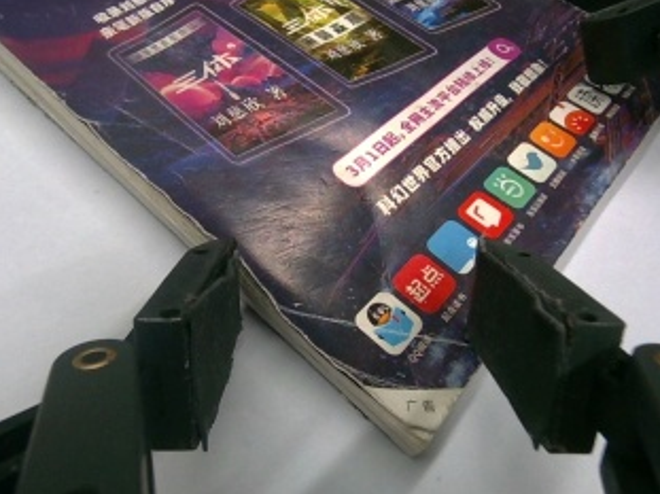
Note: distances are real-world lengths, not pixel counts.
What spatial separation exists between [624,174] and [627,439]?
0.387 ft

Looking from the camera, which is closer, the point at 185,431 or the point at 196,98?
the point at 185,431

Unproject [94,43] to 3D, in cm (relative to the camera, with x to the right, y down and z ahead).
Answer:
(-7.3, -6.4, 14.0)

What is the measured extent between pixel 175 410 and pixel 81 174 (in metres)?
0.09

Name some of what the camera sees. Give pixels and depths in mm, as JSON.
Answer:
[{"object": "book", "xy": [308, 162], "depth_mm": 128}]

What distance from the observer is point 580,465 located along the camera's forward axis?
0.318 feet

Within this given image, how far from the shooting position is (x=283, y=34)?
156 millimetres

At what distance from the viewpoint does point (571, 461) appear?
9.9 cm

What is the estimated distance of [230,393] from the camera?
0.324ft

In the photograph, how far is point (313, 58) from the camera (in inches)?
5.97

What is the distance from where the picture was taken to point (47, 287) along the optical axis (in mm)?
105

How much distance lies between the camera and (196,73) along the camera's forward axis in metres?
0.14

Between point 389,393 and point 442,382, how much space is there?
12 mm

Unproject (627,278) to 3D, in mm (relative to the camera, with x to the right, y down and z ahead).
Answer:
(82, 9, 130)

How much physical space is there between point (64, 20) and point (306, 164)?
9.4 centimetres

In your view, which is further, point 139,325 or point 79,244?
point 79,244

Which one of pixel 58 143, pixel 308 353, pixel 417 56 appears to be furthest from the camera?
pixel 417 56

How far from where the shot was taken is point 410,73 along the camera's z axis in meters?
0.15
